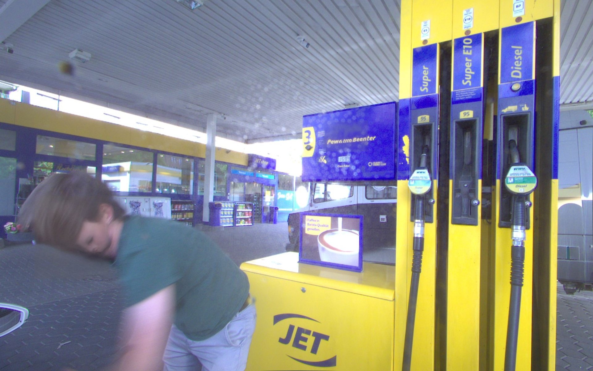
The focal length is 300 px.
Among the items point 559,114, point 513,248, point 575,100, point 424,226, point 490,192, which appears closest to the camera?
point 490,192

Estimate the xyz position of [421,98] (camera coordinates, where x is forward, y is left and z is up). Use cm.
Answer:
(116, -47, 34)

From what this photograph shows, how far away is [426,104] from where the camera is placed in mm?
1139

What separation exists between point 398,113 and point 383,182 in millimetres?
355

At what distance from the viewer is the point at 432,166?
4.19 feet

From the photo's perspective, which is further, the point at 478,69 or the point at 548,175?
the point at 478,69

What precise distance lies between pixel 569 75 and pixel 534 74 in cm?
11

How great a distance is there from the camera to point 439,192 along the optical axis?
4.09 ft

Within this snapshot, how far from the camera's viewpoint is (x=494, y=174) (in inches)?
41.0

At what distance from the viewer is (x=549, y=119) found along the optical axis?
3.81ft

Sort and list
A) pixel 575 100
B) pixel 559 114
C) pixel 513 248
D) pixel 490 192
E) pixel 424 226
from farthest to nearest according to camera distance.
pixel 424 226, pixel 513 248, pixel 559 114, pixel 575 100, pixel 490 192

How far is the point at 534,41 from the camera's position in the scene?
1.15 metres

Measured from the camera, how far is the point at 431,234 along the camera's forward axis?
16.1 feet

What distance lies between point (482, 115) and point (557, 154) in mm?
287

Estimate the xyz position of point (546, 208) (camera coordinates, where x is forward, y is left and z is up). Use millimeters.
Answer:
(1127, -928, -61)

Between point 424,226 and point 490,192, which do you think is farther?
point 424,226

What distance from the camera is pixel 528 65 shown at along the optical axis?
102 centimetres

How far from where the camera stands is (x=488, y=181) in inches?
45.8

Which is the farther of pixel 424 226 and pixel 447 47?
pixel 424 226

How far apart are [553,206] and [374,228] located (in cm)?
435

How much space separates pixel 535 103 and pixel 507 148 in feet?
0.59

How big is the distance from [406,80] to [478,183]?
0.46m

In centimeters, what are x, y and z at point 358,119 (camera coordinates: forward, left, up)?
(133, -27, 30)
